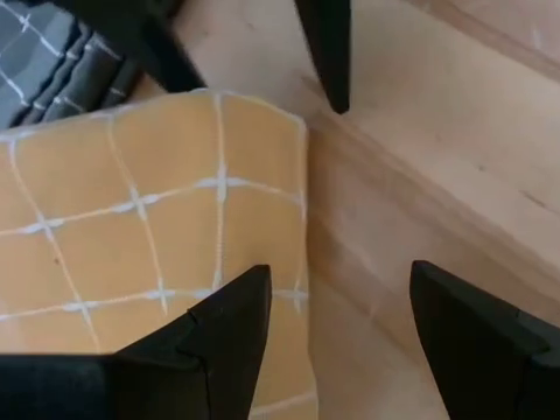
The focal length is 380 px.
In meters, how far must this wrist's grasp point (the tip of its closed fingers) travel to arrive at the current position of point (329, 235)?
0.034

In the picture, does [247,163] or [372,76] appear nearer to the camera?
[247,163]

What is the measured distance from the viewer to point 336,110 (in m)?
0.138

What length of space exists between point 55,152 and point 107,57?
8.8cm

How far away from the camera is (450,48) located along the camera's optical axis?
133 mm

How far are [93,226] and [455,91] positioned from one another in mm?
132

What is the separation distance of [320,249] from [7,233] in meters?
0.106

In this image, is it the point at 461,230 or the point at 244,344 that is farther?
the point at 461,230

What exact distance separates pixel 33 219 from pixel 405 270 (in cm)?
12.5

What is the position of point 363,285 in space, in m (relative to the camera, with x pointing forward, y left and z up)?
(0.131, -0.030, -0.027)

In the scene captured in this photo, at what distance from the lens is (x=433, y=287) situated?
0.090 metres

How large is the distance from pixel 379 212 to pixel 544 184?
53 mm

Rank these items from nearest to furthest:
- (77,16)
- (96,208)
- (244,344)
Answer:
(244,344), (77,16), (96,208)

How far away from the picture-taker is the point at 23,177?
0.127m

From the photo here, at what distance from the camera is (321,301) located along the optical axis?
13.7cm

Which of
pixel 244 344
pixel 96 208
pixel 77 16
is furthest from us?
pixel 96 208

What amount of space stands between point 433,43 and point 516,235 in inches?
2.99

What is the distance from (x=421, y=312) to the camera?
9.9 cm

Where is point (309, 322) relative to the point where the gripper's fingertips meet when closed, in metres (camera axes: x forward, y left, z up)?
(0.030, 0.008, -0.021)

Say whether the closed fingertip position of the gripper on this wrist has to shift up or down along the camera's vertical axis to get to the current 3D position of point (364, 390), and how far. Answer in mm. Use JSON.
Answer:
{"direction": "down", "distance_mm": 41}

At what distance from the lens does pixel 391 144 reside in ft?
0.448

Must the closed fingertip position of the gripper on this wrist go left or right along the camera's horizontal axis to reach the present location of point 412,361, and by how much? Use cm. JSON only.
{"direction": "right", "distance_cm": 2.4}

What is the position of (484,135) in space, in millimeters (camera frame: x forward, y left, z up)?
(123, -70, 25)

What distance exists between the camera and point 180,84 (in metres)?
0.118

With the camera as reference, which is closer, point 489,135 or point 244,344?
point 244,344

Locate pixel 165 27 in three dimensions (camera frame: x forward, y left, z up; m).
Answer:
(0.110, 0.032, 0.052)

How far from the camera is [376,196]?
135 mm
